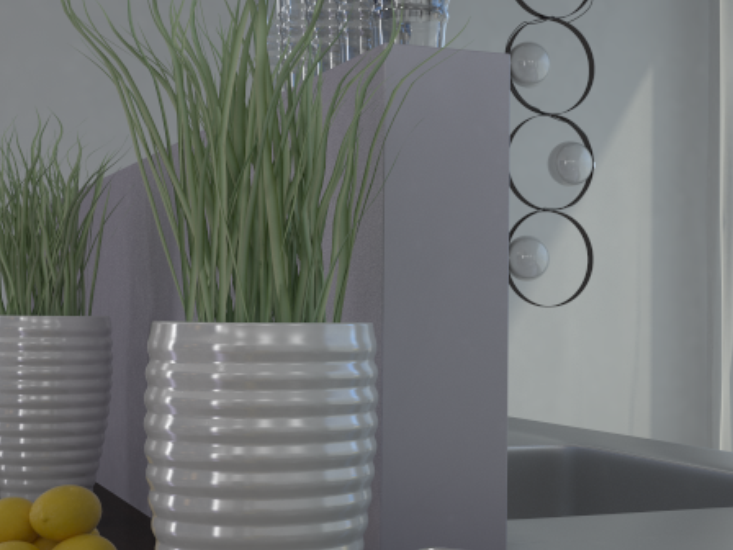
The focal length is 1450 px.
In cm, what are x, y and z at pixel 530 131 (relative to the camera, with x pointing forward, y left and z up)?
(581, -66, 58)

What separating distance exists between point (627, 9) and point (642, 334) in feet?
4.44

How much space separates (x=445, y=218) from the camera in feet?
3.48

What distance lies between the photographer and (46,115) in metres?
4.33

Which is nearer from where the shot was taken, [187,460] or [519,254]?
[187,460]

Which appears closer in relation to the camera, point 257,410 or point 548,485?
point 257,410

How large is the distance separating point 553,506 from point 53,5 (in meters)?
2.71

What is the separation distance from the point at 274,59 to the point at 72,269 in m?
0.46

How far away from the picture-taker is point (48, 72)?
14.2ft

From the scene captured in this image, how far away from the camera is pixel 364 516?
0.94 metres

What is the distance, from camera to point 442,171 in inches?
41.7

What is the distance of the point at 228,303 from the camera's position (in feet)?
3.06

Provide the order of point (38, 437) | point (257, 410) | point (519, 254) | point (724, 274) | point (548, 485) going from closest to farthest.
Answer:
1. point (257, 410)
2. point (38, 437)
3. point (548, 485)
4. point (519, 254)
5. point (724, 274)

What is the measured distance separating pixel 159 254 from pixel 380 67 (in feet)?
2.56

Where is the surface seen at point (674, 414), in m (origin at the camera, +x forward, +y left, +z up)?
(6.00, -1.29, -0.59)

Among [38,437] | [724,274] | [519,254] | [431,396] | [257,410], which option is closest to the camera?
[257,410]

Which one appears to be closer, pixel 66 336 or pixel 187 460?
pixel 187 460

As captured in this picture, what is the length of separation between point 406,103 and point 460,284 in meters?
0.14

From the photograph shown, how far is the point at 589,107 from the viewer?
589 cm

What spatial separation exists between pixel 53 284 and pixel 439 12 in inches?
30.4

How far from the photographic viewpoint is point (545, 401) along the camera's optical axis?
5800 mm

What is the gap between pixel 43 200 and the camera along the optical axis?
1.73m

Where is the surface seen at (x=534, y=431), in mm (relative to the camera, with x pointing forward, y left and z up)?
(2404, -280, -261)
